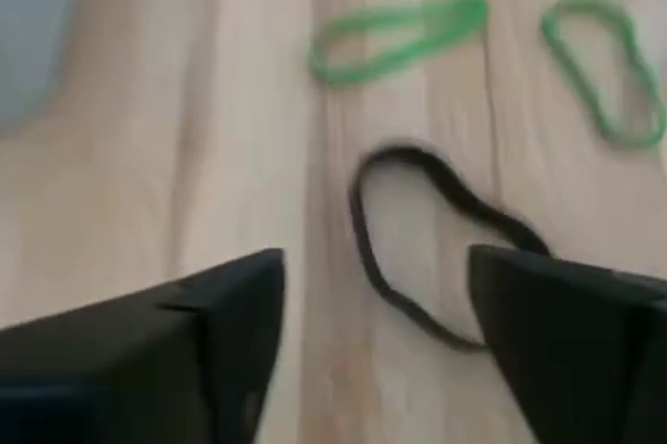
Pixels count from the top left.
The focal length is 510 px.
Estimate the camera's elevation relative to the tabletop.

17.4 cm.

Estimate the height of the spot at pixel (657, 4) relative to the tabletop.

0.0 cm.

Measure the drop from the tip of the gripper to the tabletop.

6.5 cm.

